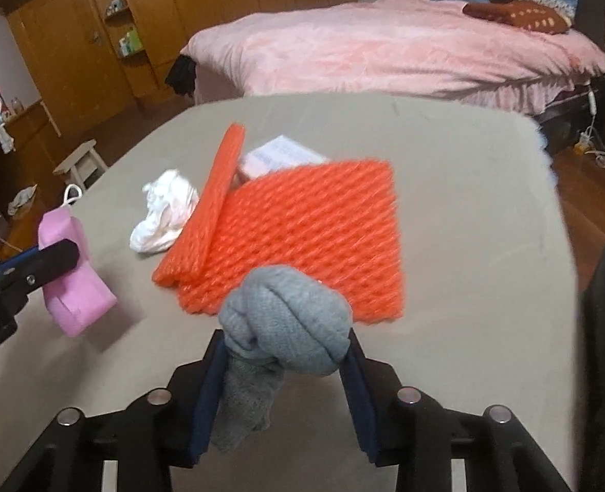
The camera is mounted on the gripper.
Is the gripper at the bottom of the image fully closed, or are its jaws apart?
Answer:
Jaws apart, gripping an item
i need the depth for the small white box located at (283, 157)
[centimetres] Answer in a sentence.
Answer:
I'd estimate 25.3 centimeters.
If I'm looking through this camera, how far away is pixel (280, 453) (centimetres)? Answer in a sentence.
Answer:
That's 12.7 centimeters.
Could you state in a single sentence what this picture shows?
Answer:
The picture shows a gripper holding a knotted grey fabric item over a pale surface with several small objects, in a room with a bed.
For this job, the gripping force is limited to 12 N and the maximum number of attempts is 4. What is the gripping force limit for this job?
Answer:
12 N
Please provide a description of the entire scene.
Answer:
A gripper holds a knotted grey cloth item above a pale, cloth-like surface on which lie orange foam netting, a crumpled white item and a small pale packet. A pink object is held by another dark gripper at the left. A bed with a pink cover, wooden furniture and a small stool are visible in the background.
i need the depth for the crumpled white tissue located at (165, 214)
[centimetres] Tell me briefly.
Answer:
About 23.5 centimeters from the camera.
